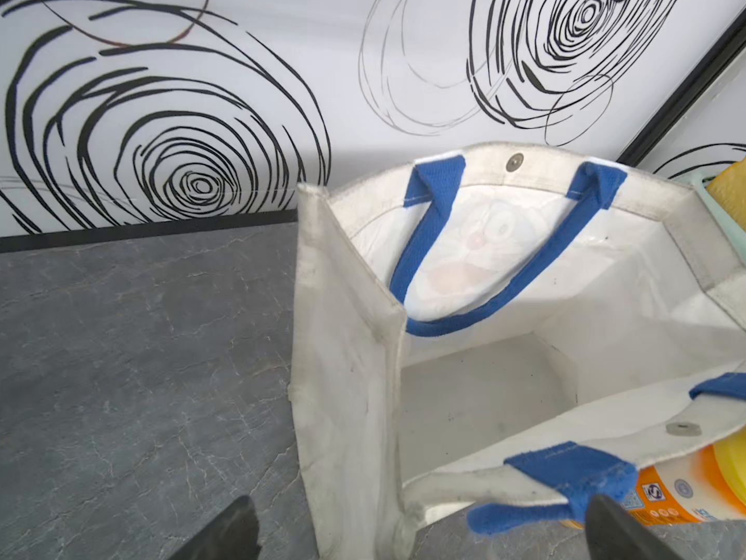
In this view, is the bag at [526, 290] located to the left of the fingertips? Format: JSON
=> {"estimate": false}
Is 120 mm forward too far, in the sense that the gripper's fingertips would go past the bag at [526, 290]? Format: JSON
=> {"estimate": false}
